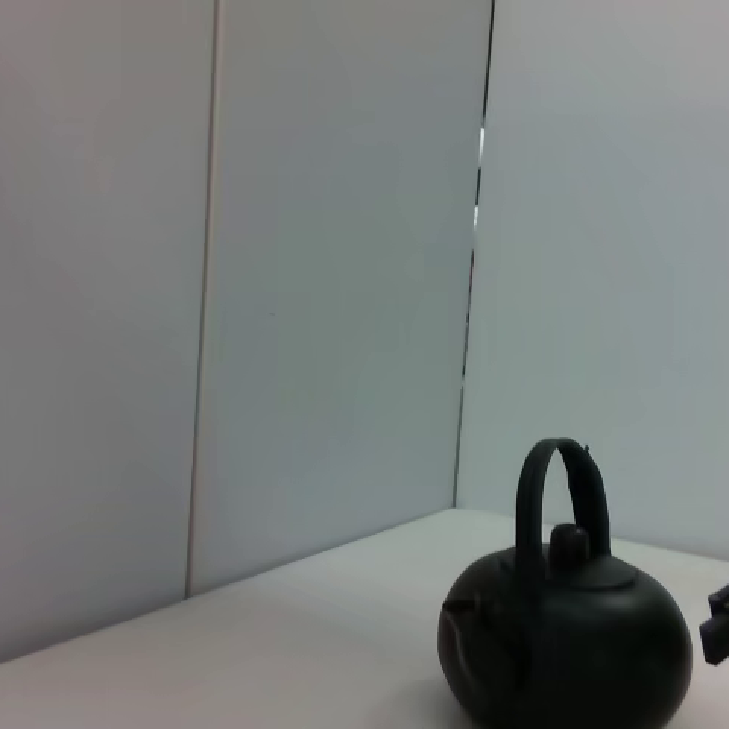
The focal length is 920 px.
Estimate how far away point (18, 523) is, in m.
0.553
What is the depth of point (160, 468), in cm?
64.1
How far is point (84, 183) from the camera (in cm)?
56.1
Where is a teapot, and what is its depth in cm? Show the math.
Pixel: (559, 637)
Opposite edges: (446, 674), (631, 567)
Size in pixels = sqrt((631 - 446)^2 + (674 - 567)^2) = 214 px
Real size ≈ 11.4 cm
Depth = focal length * real size / size in pixels = 920 * 11.4 / 214 = 49.0 cm
